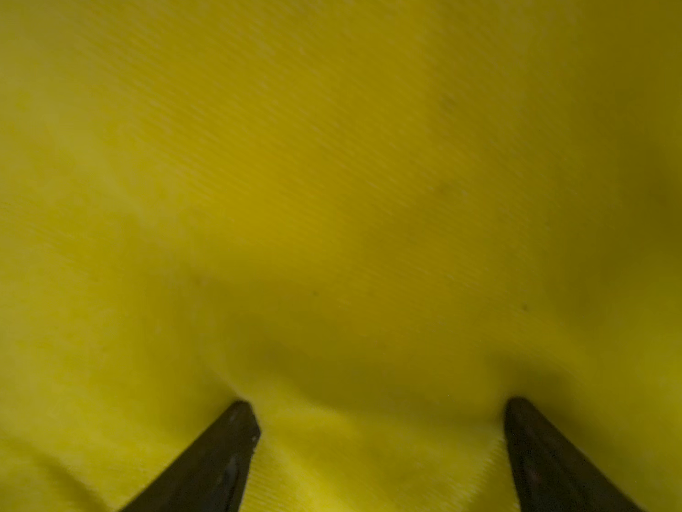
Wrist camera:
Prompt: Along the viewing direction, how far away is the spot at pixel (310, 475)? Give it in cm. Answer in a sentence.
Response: Seen from the camera, the spot at pixel (310, 475) lies at a depth of 9.7 cm.

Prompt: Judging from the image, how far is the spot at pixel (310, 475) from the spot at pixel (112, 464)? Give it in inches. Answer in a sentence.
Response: The vector from the spot at pixel (310, 475) to the spot at pixel (112, 464) has a length of 2.4 in.

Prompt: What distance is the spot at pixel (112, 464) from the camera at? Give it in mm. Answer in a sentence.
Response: The spot at pixel (112, 464) lies at roughly 102 mm from the camera.

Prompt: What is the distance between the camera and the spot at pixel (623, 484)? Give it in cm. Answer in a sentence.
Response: The distance from the camera to the spot at pixel (623, 484) is 9.2 cm.

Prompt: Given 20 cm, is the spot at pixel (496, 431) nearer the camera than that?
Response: yes

